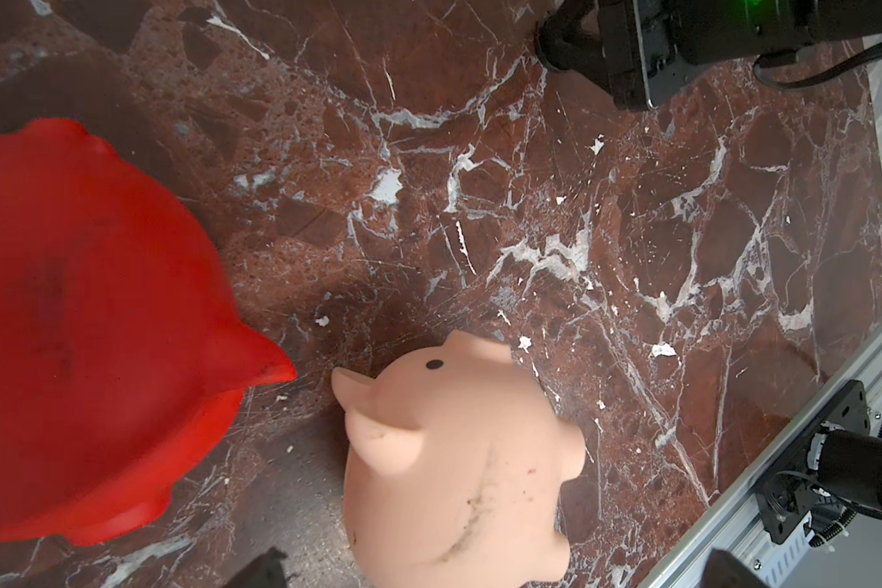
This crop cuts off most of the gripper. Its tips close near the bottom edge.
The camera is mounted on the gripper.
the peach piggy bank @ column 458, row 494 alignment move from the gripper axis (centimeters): left: 1.3, then down: 3.9
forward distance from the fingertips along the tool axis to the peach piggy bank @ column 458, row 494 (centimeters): 5.9
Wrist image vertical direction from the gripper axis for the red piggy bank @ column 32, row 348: up
